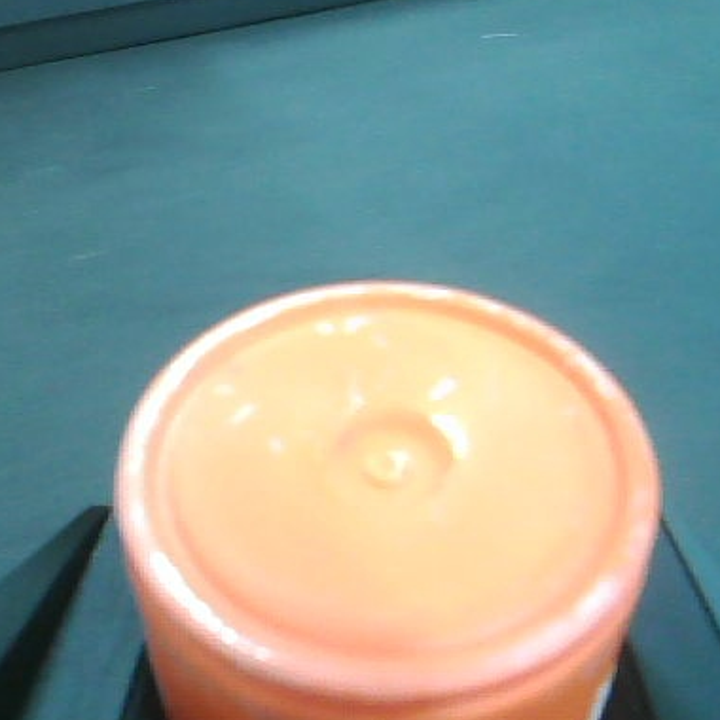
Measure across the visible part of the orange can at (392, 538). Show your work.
Physical size ≈ 4.6 cm
Endpoints: (124, 538), (654, 538)
Size in pixels = 654 - 124 = 530 px
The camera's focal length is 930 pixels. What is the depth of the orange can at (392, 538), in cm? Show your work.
Distance = focal length · physical size / size in pixels = 930 · 4.6 / 530 = 8.1 cm
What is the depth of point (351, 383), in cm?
9.5
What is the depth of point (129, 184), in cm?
69.4
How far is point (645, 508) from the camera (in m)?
0.084
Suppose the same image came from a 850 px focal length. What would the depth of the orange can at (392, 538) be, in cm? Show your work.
Distance = focal length · physical size / size in pixels = 850 · 4.6 / 530 = 7.4 cm
